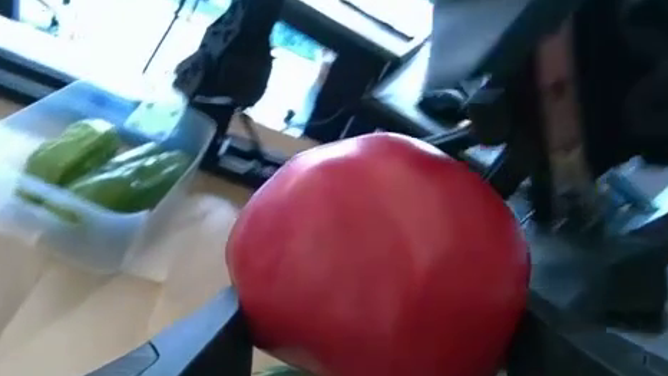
[request] Width of the tomato located at column 379, row 257 please.
[reply] About 61mm.
[request] How far away from the viewer does the tomato located at column 379, row 257 sit?
[reply] The depth is 85mm.
